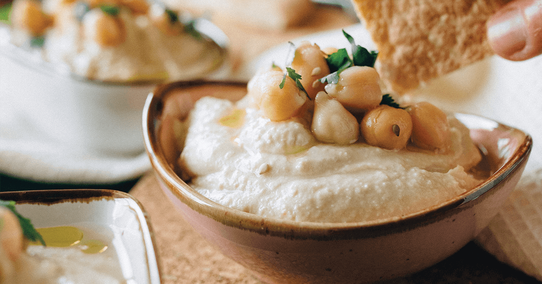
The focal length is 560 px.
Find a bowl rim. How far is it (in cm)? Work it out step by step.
Position in the image: (305, 226)
Endpoints: (153, 169), (519, 167)
Size in pixels = √((519 − 153)² + (169 − 167)²) = 366 px
Physical size ≈ 8.2 cm
Depth = focal length × physical size / size in pixels = 560 × 8.2 / 366 = 12.5 cm
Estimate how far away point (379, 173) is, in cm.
13.6
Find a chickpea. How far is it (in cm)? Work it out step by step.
Position in the image: (357, 88)
Endpoints: (325, 89), (379, 88)
Size in pixels = √((379 − 325)² + (89 − 88)²) = 54 px
Physical size ≈ 1.3 cm
Depth = focal length × physical size / size in pixels = 560 × 1.3 / 54 = 13.5 cm
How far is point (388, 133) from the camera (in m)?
0.139
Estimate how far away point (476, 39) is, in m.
0.165
